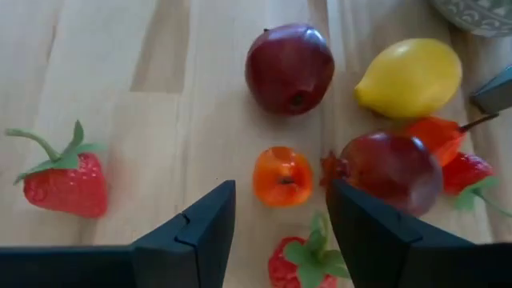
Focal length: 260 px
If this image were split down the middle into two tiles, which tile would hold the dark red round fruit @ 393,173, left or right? Right.
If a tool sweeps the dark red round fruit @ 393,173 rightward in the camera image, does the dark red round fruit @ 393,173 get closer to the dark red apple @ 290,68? No.
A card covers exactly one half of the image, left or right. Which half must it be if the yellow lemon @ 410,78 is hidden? Right.
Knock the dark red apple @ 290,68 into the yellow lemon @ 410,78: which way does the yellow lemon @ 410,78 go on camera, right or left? Right.
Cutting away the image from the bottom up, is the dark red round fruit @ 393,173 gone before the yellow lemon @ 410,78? Yes.
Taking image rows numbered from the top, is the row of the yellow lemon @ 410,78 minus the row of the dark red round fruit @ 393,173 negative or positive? Negative.
